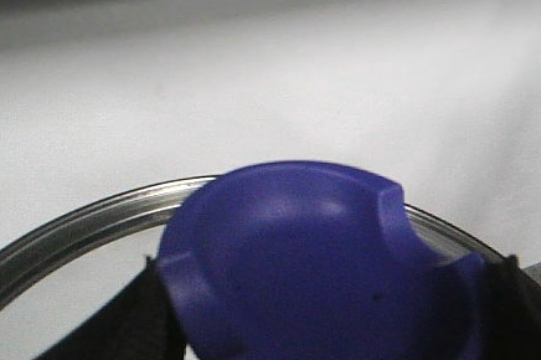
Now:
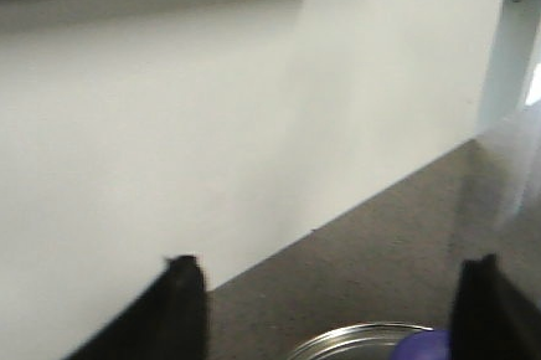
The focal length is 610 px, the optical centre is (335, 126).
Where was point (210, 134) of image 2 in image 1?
[527, 111]
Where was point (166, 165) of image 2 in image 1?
[482, 140]
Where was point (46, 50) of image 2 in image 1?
[388, 17]
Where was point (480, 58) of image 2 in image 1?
out of view
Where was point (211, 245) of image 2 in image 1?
[518, 229]
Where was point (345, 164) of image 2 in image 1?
out of view
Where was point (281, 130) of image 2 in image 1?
out of view
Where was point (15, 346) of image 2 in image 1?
on the gripper
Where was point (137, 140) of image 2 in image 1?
[457, 112]
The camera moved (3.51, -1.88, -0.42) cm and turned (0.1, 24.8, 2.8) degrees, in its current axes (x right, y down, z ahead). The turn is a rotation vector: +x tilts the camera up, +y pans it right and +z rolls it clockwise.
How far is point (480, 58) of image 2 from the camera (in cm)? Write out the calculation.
In image 1: out of view, so can't triangulate
Depth ≈ 82.4 cm
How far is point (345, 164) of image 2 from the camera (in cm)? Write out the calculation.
In image 1: out of view, so can't triangulate
Depth ≈ 65.1 cm
